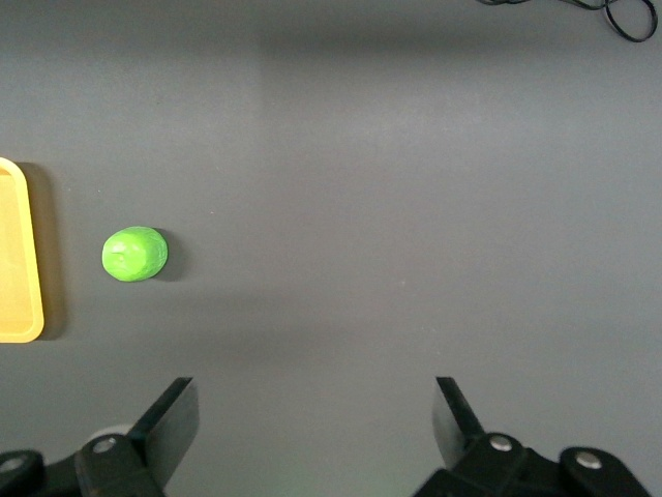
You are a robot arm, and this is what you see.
> If I'm looking through this camera, how far away is point (x=368, y=214)?
57.0cm
> What's the camera's distance to the apple?
52.1cm
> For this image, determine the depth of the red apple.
I can't spot any red apple.
